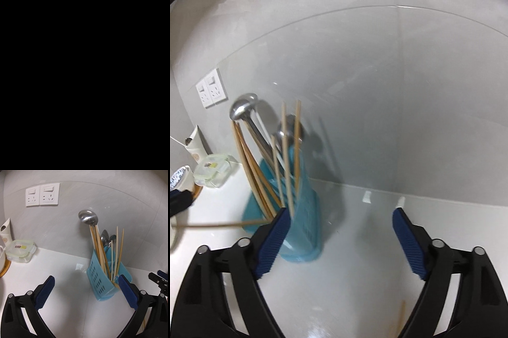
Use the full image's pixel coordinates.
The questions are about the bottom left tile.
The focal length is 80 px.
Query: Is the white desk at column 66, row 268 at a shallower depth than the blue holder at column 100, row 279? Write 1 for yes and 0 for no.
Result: 0
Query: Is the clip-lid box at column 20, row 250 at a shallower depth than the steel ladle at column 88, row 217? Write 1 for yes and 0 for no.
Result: 0
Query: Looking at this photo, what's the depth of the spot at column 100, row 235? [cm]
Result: 30.1 cm.
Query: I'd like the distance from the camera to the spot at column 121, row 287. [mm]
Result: I'd estimate 94 mm.
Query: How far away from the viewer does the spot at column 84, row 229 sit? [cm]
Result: Roughly 30.2 cm from the viewpoint.
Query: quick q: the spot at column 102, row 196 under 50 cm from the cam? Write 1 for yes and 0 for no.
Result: 1
